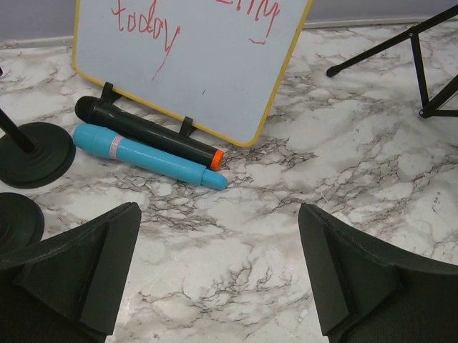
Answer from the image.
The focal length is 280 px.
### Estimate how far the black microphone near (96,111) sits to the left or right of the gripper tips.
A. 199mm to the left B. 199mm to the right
A

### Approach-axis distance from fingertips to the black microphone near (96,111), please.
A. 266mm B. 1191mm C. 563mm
A

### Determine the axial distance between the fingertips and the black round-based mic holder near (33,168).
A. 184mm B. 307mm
A

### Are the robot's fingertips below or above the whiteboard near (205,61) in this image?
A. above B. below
B

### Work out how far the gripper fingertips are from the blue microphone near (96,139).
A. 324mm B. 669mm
A

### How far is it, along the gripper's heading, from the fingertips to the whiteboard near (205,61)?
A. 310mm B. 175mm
A

